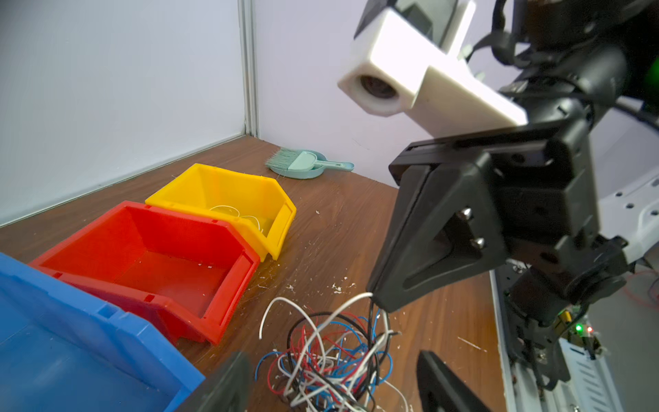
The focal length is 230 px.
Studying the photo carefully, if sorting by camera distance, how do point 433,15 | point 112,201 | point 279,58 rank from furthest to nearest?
point 279,58 > point 112,201 > point 433,15

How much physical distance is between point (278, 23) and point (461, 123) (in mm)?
654

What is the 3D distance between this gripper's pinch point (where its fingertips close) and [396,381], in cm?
21.8

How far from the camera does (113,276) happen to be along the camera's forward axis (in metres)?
0.299

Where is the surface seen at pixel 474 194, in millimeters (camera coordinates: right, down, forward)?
(73, -14, 118)

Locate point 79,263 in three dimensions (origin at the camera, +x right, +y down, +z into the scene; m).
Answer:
(-0.280, 0.040, 0.257)

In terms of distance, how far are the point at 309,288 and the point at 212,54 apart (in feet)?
1.966

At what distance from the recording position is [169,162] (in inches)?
21.40

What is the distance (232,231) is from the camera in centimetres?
29.7

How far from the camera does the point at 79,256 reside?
25.6 cm

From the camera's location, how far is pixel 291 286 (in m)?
0.334

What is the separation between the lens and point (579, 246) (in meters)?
0.115

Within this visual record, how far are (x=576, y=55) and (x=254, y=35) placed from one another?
712 mm

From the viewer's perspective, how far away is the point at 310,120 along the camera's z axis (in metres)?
0.667

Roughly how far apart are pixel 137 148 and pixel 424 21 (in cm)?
62.3

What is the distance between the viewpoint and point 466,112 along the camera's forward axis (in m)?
0.113

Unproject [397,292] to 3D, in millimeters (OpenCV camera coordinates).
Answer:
(39, 36, 132)

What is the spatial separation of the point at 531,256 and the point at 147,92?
2.184ft

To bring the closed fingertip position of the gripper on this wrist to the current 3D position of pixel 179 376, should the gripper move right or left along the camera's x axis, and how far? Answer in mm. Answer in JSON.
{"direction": "left", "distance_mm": 113}

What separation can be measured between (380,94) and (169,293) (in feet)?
1.096

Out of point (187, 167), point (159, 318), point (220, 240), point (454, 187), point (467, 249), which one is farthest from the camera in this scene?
point (187, 167)

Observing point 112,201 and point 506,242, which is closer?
point 506,242

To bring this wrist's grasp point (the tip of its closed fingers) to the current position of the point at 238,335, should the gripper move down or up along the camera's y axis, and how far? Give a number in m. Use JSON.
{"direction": "down", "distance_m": 0.073}

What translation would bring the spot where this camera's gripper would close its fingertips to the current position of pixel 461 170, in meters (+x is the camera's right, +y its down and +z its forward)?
(0.066, -0.076, 0.020)

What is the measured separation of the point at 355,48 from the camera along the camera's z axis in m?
0.099

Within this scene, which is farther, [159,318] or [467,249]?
[159,318]
